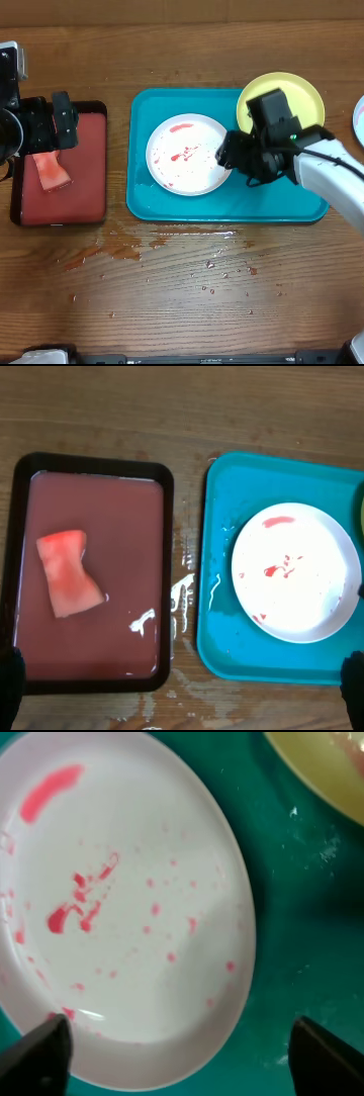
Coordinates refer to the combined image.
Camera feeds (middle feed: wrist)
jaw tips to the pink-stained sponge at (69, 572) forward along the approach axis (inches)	10
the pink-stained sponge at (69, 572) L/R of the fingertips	left
